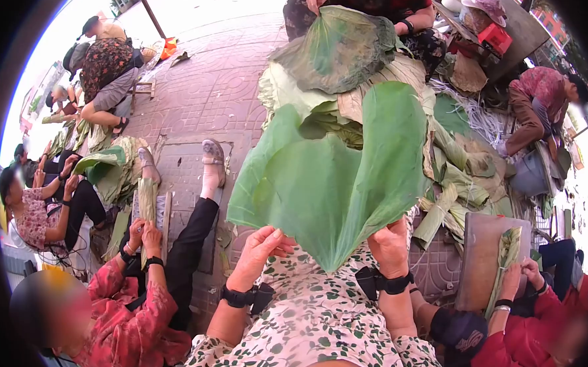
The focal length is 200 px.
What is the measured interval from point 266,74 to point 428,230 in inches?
35.03

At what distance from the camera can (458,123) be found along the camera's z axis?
0.977 meters

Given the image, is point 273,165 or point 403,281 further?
point 273,165

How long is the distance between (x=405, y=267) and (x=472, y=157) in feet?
3.282

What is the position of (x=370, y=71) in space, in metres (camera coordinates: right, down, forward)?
(0.194, -0.302, 0.455)

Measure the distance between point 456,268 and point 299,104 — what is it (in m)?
1.046

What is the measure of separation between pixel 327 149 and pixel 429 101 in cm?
64.4

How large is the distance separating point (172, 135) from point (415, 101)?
1.239 meters

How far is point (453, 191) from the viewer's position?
0.745 meters

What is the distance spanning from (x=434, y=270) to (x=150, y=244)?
1.192m

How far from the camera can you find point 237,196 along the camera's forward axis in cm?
44.6

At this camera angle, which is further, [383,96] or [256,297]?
[256,297]

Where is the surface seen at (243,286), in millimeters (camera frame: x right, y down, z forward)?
(-93, 183, 327)

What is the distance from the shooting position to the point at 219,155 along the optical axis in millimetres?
823

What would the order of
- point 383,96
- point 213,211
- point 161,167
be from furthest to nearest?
point 161,167 → point 213,211 → point 383,96

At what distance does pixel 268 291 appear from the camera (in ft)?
1.162

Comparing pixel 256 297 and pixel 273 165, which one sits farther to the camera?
pixel 273 165

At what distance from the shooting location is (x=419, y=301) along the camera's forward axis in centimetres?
55.7

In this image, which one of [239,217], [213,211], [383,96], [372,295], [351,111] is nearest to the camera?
[383,96]

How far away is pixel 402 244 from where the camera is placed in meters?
0.260

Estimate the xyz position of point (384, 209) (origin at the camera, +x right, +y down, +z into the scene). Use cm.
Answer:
(12.1, 3.4, 25.3)

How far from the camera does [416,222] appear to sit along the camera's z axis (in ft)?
2.464

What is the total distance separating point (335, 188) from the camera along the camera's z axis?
375 millimetres
